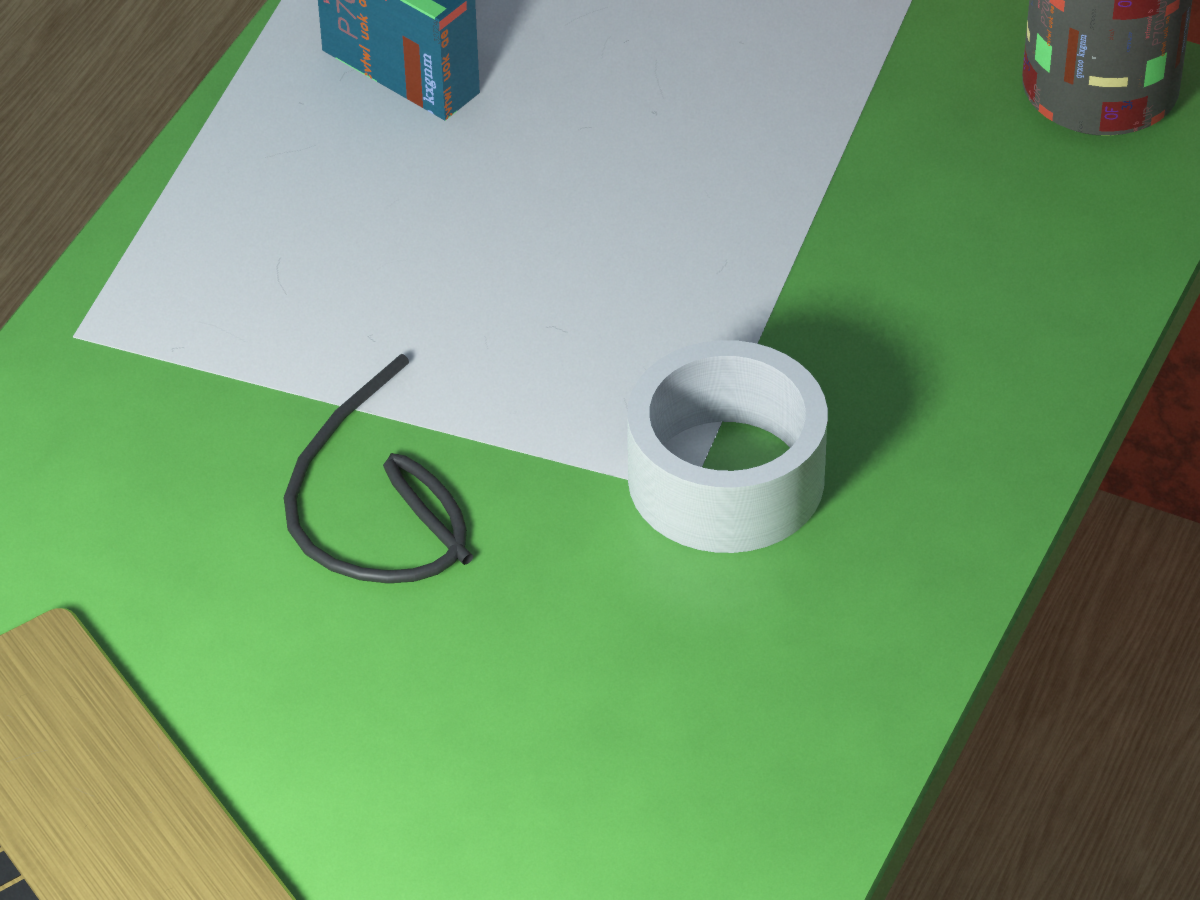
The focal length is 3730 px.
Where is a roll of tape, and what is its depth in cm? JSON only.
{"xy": [726, 396], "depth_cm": 186.0}
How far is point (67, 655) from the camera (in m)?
1.764
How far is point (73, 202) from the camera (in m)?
3.100
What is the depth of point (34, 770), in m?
1.718
